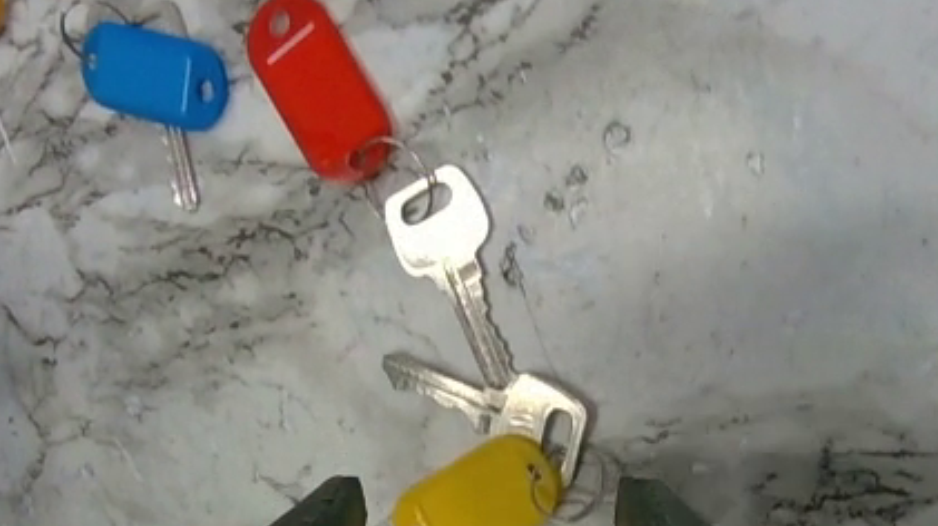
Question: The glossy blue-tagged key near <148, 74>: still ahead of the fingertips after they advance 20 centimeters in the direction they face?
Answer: no

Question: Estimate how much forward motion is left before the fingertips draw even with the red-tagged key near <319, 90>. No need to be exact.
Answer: 10 centimeters

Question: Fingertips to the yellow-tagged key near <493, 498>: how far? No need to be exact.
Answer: 5 centimeters

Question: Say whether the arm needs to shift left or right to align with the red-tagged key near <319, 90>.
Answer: left

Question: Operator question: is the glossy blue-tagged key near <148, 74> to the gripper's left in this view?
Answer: yes

